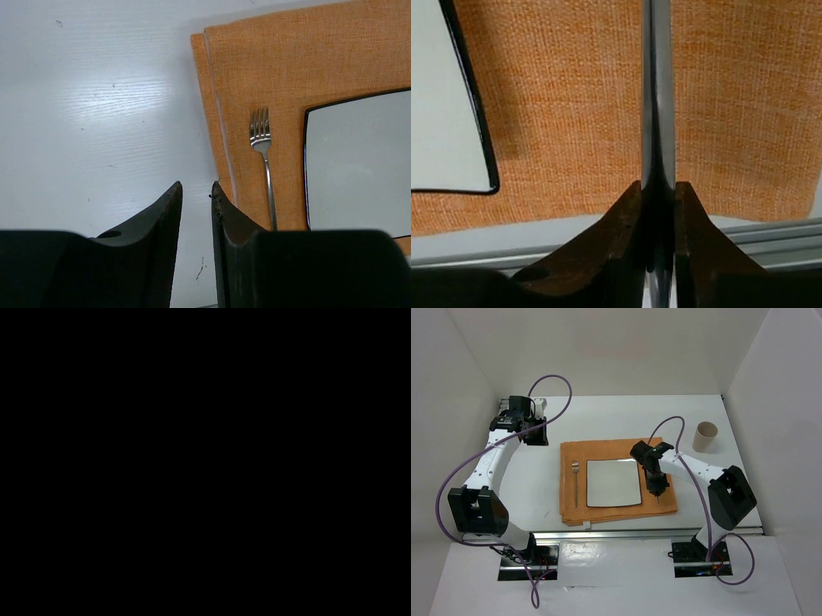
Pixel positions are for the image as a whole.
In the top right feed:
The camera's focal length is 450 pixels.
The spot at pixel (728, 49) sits 16.3 cm from the camera.
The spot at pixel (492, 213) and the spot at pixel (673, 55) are 11.2 cm apart.
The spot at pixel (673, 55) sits 16.8 cm from the camera.
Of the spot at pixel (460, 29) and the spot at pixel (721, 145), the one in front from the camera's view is the spot at pixel (460, 29).
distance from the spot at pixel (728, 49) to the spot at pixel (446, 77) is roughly 9.9 cm
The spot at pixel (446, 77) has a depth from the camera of 15.7 cm.
